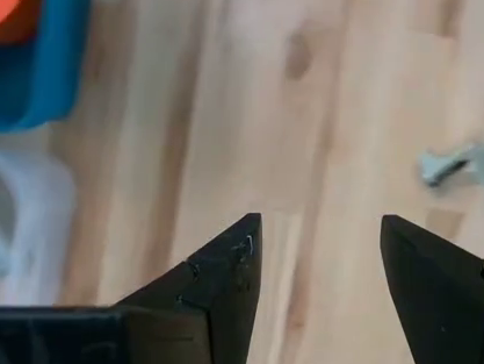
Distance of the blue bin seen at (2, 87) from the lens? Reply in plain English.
It's roughly 0.234m from the lens.
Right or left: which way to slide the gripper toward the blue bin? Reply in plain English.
Easy: left.
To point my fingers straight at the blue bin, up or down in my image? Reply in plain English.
Up, in its own frame.
